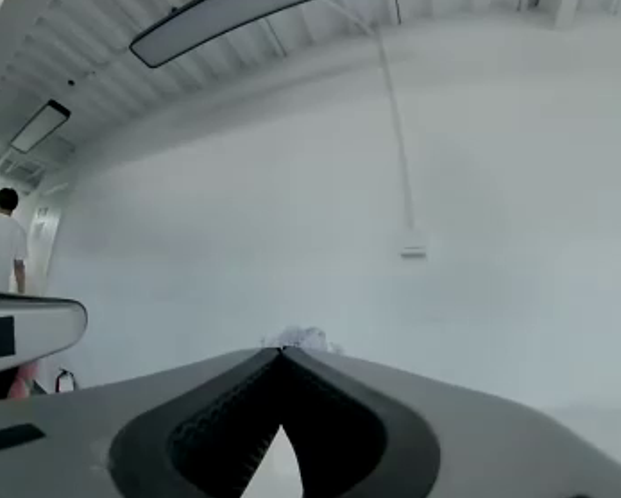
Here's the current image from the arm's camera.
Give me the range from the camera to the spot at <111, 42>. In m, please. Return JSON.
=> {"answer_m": 1.19}
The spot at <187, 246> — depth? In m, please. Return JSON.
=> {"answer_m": 1.34}
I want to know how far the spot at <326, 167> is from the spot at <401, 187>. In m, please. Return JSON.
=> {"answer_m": 0.34}
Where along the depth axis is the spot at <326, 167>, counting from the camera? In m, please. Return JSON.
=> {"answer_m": 1.17}
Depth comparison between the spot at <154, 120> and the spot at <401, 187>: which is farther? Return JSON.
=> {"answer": "spot at <154, 120>"}
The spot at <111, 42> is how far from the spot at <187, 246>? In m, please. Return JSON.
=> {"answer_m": 1.50}
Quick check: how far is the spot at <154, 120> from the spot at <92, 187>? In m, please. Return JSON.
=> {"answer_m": 0.87}
